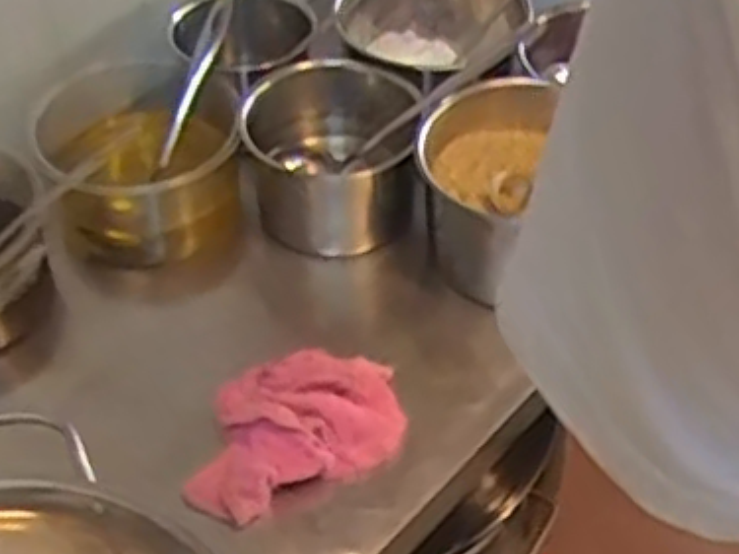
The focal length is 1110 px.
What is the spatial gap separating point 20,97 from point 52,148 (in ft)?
0.175

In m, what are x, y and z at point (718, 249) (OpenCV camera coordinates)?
(0.080, -0.006, 0.254)

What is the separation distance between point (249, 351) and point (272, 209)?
0.418 feet

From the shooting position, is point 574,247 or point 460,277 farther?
point 460,277

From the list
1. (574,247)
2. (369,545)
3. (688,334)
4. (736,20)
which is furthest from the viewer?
(369,545)

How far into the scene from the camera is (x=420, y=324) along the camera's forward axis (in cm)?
92.9

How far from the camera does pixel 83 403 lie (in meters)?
0.908

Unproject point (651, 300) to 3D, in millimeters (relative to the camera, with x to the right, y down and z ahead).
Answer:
(76, 6, 300)

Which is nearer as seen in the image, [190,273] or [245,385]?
[245,385]

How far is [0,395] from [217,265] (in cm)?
21.1

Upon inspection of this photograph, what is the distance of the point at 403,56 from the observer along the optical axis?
1147mm

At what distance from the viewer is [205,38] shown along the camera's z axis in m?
1.001

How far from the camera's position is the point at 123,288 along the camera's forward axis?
0.934 metres

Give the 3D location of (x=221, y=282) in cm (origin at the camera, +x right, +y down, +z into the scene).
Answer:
(-13.0, 0.5, 97.6)

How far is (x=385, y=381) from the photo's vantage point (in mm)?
826

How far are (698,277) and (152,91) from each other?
874 mm

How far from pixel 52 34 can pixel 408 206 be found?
0.353 meters

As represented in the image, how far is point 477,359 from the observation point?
92.1 centimetres

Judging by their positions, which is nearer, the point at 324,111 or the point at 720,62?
the point at 720,62

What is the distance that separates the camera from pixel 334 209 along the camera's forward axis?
0.931 metres

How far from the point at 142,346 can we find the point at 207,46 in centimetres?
27.4

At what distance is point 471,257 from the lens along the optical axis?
0.940 m

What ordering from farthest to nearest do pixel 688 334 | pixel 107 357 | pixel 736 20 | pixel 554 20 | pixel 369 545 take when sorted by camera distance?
pixel 554 20
pixel 107 357
pixel 369 545
pixel 688 334
pixel 736 20
